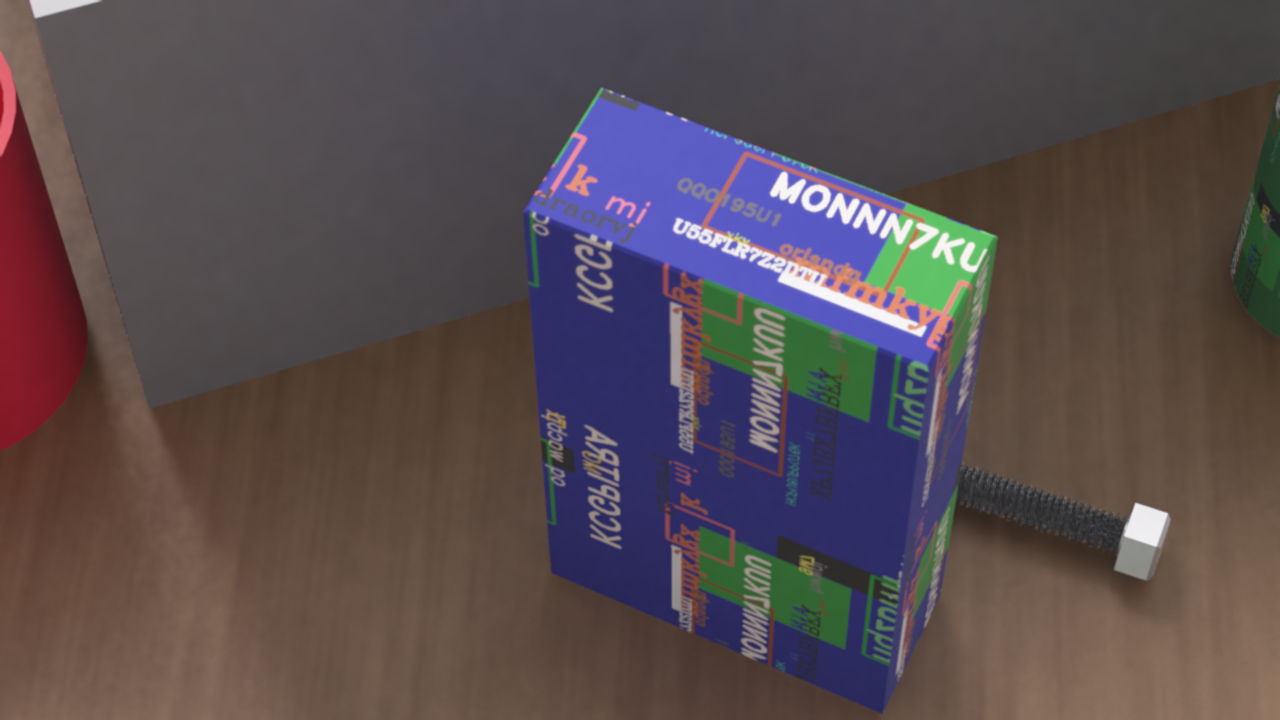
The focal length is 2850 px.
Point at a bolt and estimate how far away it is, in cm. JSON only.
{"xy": [1057, 515], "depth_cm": 76.7}
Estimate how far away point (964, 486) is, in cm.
77.1
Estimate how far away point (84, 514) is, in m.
0.79
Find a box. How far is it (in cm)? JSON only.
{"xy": [751, 392], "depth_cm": 65.0}
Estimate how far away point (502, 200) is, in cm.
78.1
